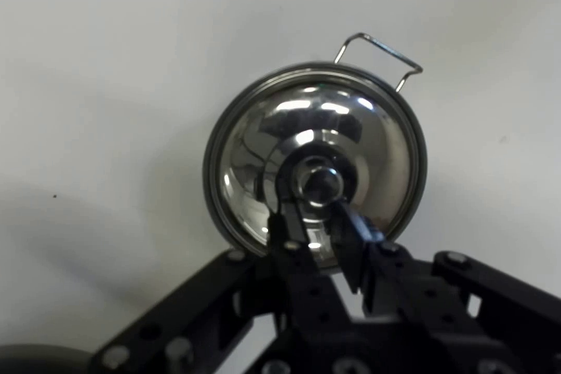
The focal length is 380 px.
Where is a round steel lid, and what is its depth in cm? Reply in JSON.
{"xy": [319, 104], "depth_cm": 16.3}
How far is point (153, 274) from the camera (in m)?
0.23
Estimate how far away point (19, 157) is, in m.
0.21
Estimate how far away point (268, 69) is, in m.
0.20
